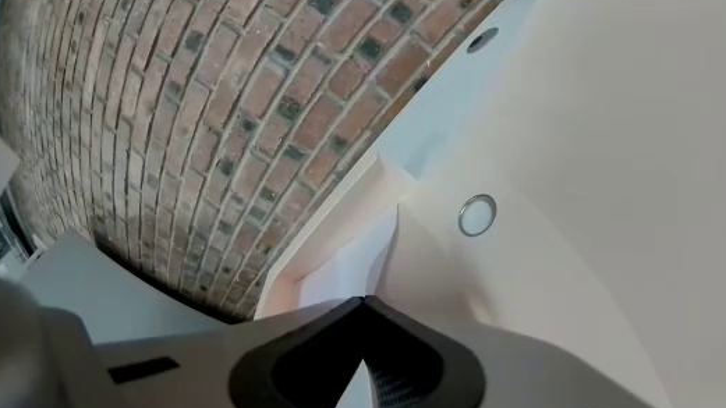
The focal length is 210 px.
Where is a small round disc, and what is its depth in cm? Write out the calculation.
Position in the image: (477, 213)
Edge pixels: (461, 231), (493, 199)
Size in the image = √((493 − 461)² + (231 − 199)²) = 45 px
Real size ≈ 2.9 cm
Depth = focal length × real size ÷ size in the image = 210 × 2.9 ÷ 45 = 13.5 cm
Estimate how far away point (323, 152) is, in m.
0.421
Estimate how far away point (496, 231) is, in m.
0.109
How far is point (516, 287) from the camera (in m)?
0.083
